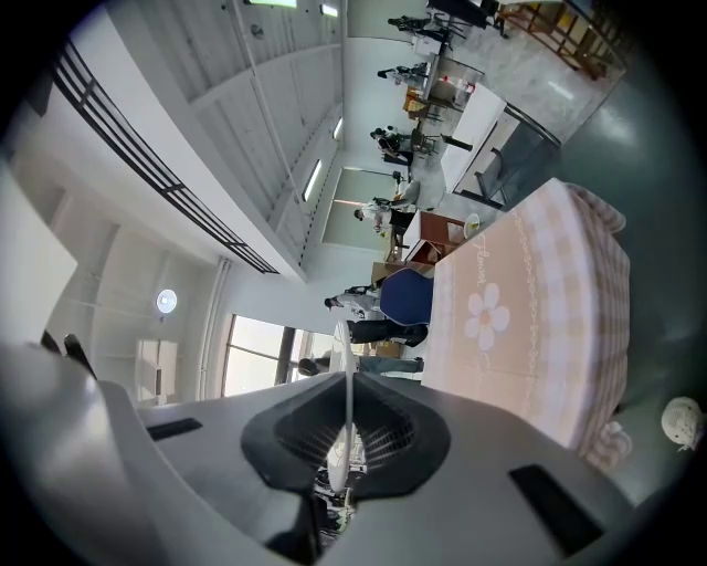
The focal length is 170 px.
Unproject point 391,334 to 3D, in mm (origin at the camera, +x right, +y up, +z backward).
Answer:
(349, -410, -1497)

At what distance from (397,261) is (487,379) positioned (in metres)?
3.890

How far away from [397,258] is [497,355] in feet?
12.727

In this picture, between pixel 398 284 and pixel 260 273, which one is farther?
pixel 260 273

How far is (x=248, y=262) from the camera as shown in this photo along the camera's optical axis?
3498mm

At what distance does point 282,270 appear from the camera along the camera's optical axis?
329.9 centimetres

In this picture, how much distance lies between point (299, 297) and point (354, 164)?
176.59 inches

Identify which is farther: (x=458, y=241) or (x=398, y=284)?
(x=458, y=241)

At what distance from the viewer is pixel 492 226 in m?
0.387

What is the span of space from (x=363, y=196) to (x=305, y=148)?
221.4 cm

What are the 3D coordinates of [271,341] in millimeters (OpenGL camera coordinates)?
(-2178, -1342, -4051)

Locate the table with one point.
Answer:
(519, 321)

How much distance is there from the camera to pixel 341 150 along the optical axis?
4.441 meters

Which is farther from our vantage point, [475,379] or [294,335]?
[294,335]

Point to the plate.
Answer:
(341,444)

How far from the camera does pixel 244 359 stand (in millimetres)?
3894

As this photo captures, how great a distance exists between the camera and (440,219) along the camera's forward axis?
5.615 feet

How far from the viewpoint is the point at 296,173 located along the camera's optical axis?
2.713 m

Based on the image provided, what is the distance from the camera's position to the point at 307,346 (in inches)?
160.85
